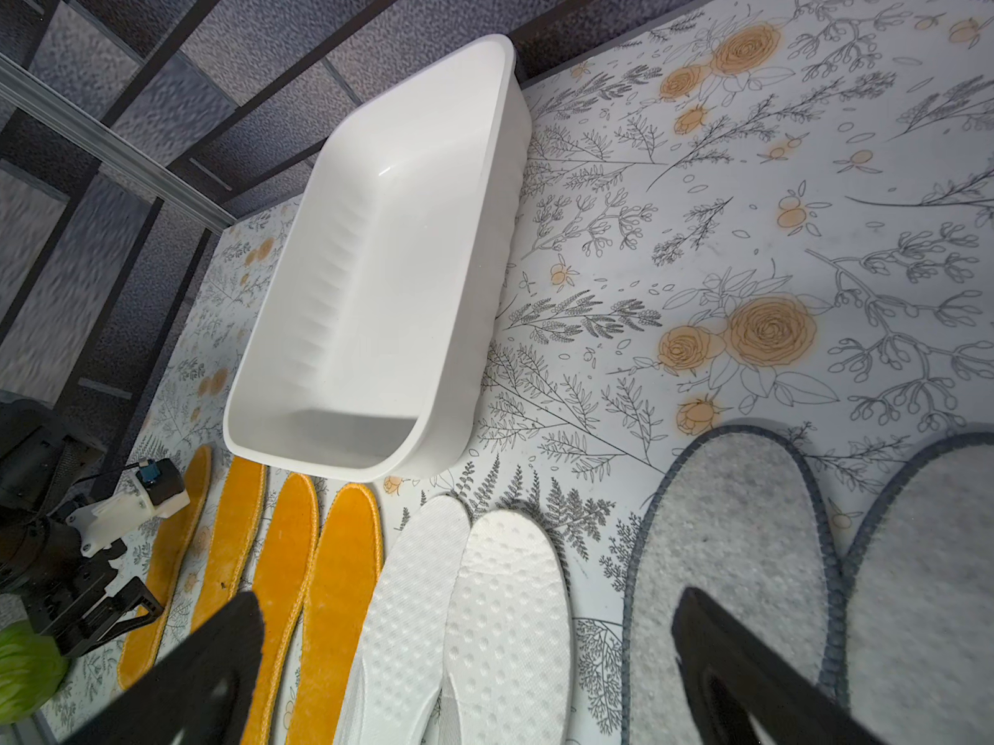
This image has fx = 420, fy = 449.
Prompt: How far apart sideways are the gripper tips and the orange insole near (348, 557), and in what direction? (in centimetres)
Response: 9.0cm left, roughly.

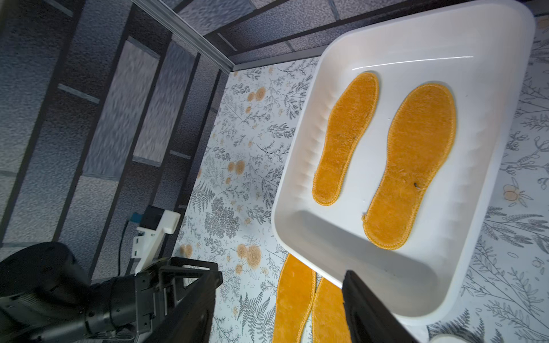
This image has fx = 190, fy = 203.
Prompt: How far apart sideways are the gripper tips and the inner orange insole near (330, 329), and in what direction? (in centimetres)
Response: 8.2cm right, roughly.

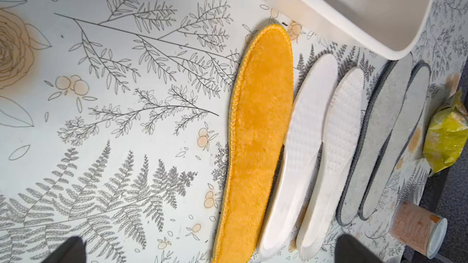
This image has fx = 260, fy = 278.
Prompt: How far apart sideways are the gripper tips and the orange insole near (260, 113), and in what direction? (in centimetres)
Response: 5.1cm right, roughly.

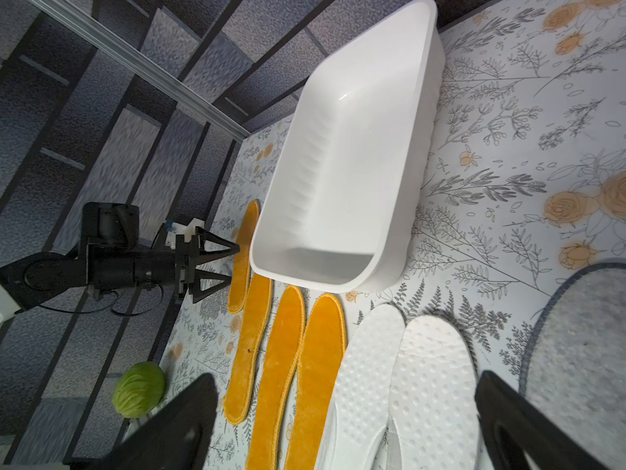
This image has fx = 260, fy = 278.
Prompt: How far apart sideways are the gripper tips and the orange insole near (323, 345), and in what direction? (in centimetres)
Response: 2.7cm left, roughly.

